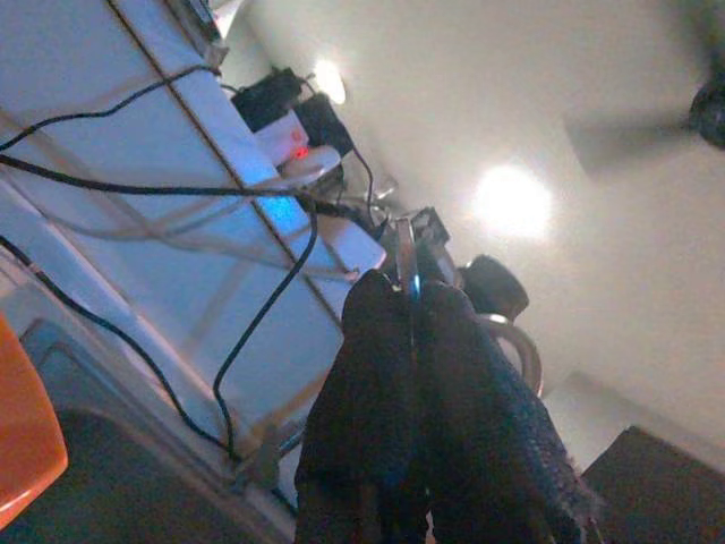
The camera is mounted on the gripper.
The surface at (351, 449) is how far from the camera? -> 5.9cm.
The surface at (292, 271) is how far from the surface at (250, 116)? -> 19.6cm.
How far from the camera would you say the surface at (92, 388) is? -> 37.2cm.
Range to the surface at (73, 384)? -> 35.1cm.
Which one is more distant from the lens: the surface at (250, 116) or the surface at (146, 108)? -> The surface at (250, 116).
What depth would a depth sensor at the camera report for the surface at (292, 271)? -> 42.3cm.
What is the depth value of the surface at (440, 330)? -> 7.8cm.
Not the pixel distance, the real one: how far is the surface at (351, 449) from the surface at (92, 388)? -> 39.0cm.
